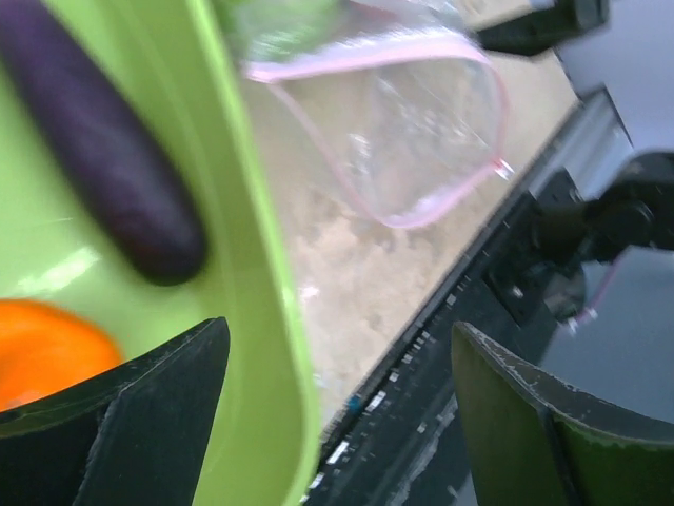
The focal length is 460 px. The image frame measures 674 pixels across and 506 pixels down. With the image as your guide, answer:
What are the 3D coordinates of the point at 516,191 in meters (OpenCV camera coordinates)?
(0.190, -0.065, 0.470)

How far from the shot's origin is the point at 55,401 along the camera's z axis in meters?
0.086

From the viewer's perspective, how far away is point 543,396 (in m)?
0.082

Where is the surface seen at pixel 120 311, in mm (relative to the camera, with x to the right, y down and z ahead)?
(-117, 32, 251)

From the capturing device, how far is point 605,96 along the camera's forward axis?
612 mm

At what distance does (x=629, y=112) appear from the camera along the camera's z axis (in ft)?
2.001

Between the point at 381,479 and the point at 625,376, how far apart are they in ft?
1.209

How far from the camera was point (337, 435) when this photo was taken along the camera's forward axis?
0.314 metres

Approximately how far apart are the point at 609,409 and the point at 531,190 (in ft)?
1.458

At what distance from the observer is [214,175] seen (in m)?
0.242

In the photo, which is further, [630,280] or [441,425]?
[630,280]

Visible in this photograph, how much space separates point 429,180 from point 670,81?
1.342 ft

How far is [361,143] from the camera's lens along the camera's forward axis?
36.5 centimetres

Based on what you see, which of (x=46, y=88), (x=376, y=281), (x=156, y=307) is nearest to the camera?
(x=46, y=88)

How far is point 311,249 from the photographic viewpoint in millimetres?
326

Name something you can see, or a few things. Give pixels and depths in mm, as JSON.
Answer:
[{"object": "orange", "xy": [3, 353], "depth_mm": 187}, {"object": "purple eggplant", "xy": [94, 148], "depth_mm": 216}]

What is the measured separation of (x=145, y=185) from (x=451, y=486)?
0.314 m

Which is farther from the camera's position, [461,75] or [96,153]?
[461,75]
